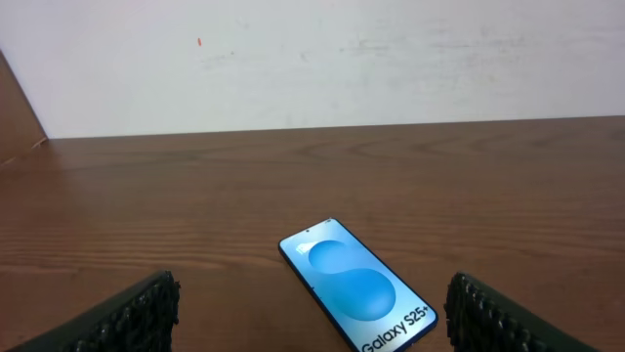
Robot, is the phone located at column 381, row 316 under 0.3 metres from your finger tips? Yes.
